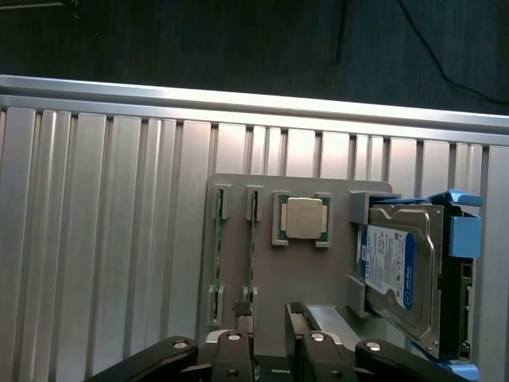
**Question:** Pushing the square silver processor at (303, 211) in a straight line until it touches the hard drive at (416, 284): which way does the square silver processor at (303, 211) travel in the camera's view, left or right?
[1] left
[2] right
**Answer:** 2

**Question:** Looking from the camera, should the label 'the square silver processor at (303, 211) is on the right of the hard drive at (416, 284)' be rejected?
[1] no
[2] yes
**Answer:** 2

